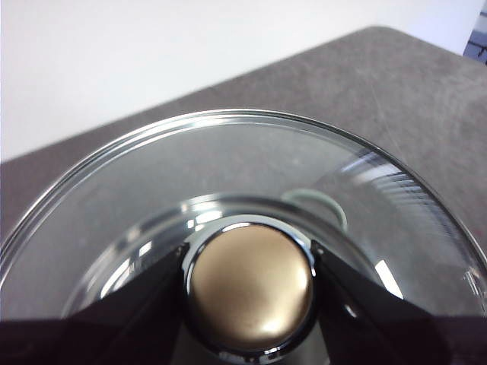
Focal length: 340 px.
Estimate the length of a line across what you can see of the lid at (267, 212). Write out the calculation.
Actual size ≈ 21.2 cm
Edges: (25, 215), (447, 211)
Size in pixels = sqrt((447 - 25)^2 + (215 - 211)^2) = 422 px
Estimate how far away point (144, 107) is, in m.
0.666
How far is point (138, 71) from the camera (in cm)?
61.7
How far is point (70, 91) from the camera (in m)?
0.570
